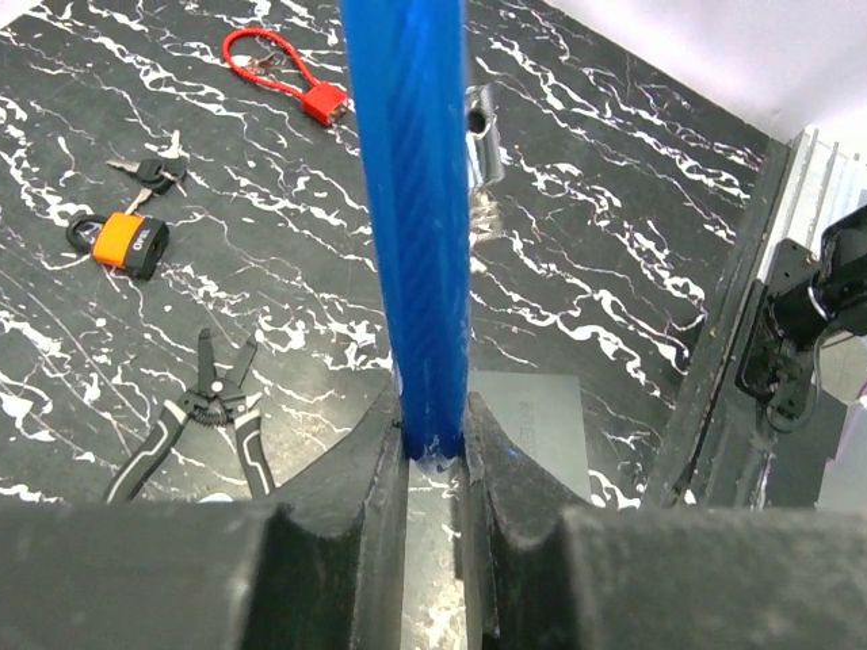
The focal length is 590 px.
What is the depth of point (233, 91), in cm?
55.5
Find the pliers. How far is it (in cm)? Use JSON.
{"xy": [212, 402], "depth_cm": 44.1}
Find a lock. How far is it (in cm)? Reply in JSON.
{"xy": [125, 240], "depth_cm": 45.2}
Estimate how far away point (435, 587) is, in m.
0.430
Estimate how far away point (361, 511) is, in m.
0.073
